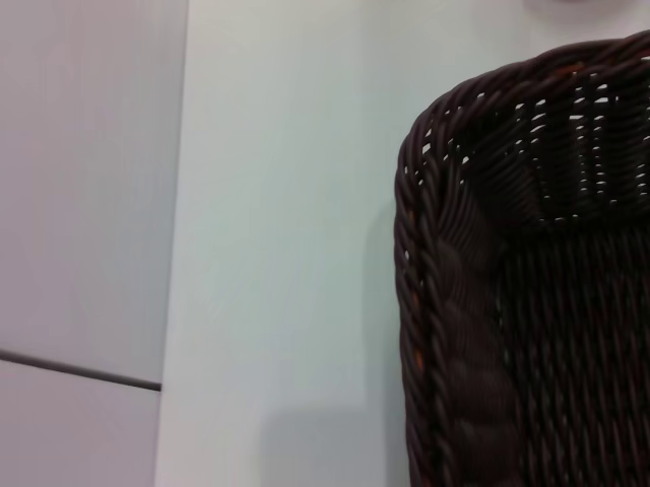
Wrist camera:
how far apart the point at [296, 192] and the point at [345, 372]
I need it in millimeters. 117 millimeters
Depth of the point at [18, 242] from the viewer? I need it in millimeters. 280 millimeters
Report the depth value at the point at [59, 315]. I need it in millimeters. 296 millimeters
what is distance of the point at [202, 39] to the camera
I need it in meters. 0.46 meters
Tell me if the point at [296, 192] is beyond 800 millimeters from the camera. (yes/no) No
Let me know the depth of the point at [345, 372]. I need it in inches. 14 inches
